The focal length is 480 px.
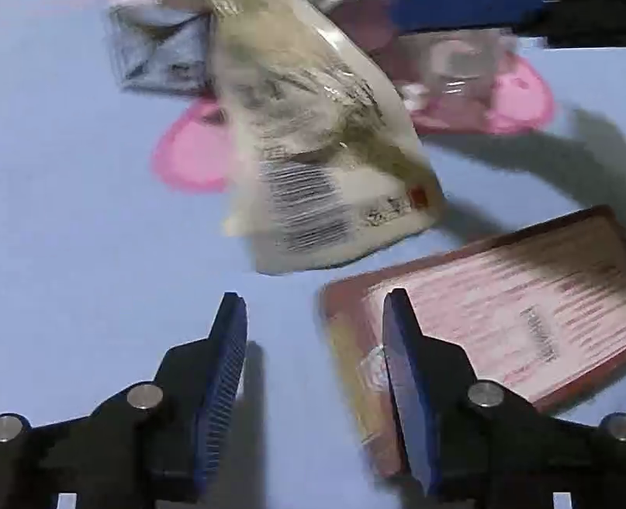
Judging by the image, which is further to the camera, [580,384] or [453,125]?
[453,125]

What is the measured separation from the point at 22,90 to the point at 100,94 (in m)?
0.048

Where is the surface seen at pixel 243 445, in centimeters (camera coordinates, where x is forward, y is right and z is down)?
(12.9, -1.9, 5.6)

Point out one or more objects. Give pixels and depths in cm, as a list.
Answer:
- flat red-brown box [504, 334]: 13.1 cm

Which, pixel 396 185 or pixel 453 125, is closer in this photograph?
pixel 396 185

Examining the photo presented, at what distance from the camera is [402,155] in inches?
6.66

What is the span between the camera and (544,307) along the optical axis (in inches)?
5.40

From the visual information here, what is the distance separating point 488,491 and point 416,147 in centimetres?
13.4

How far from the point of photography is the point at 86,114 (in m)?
0.195

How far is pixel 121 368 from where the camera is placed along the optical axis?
13.7 centimetres

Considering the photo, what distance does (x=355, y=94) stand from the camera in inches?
6.24

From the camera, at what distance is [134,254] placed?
159 millimetres

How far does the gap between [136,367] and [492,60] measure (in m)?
0.189

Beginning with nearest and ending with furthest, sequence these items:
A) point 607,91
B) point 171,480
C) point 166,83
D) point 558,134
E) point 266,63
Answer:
point 171,480, point 266,63, point 166,83, point 558,134, point 607,91

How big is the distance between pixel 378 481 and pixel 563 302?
8.0cm

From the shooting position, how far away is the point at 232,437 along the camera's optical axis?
0.130 metres

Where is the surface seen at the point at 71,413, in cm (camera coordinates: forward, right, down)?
(12.6, -7.2, 5.0)

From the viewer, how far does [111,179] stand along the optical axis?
0.577 feet
